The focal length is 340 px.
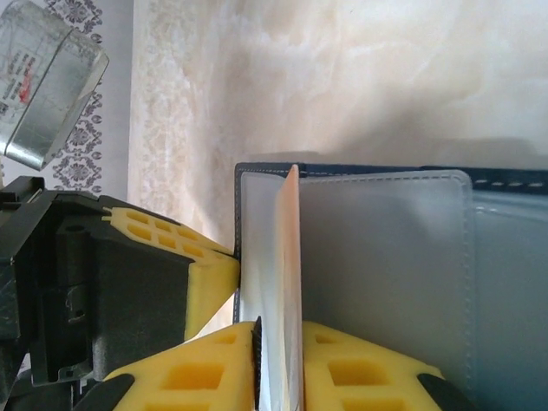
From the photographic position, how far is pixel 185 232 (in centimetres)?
16.4

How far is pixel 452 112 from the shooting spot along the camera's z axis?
0.241 feet

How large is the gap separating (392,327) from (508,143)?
52mm

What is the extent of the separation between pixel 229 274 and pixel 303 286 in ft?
0.147

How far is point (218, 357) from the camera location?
0.230ft

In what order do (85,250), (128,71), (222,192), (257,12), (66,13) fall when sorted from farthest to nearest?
1. (128,71)
2. (66,13)
3. (222,192)
4. (257,12)
5. (85,250)

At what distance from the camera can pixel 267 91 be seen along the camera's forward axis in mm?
144

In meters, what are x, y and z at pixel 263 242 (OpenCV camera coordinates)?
(-0.004, 0.015, 0.136)

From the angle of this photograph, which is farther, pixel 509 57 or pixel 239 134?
pixel 239 134

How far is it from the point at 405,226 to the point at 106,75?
57.4 centimetres

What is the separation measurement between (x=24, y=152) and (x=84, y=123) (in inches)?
20.02

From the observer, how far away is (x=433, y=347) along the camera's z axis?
0.256 feet

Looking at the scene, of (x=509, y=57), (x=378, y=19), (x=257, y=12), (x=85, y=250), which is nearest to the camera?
(x=509, y=57)

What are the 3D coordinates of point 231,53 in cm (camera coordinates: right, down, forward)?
(-2.2, -7.8, 17.5)

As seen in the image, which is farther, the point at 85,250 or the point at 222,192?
the point at 222,192

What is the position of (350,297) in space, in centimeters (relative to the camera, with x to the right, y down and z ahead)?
(2.3, 2.8, 10.2)

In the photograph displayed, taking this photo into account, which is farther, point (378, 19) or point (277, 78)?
point (277, 78)

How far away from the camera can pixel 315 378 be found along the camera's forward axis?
0.204ft

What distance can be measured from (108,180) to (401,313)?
598 millimetres

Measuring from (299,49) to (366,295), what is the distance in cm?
8.7

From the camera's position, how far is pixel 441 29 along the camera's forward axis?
75mm

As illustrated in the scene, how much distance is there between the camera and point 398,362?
0.219 feet

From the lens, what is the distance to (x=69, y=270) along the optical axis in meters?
0.116
